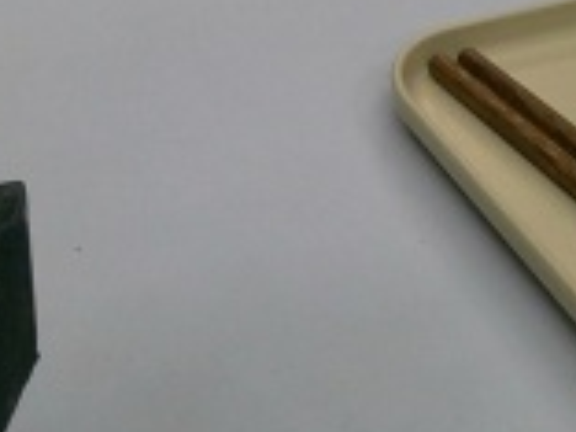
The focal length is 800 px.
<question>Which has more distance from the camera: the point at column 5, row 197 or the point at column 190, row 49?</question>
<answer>That would be the point at column 190, row 49.</answer>
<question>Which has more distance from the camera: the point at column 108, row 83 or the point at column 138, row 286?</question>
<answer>The point at column 108, row 83 is further.</answer>
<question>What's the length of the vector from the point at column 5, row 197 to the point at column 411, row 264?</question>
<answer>About 129 mm, straight-line.</answer>
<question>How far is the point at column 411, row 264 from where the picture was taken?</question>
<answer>I'd estimate 204 mm.</answer>
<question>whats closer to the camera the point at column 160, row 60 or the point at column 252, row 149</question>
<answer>The point at column 252, row 149 sits closer.</answer>
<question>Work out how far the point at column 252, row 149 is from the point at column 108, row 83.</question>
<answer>Somewhere around 63 mm.</answer>
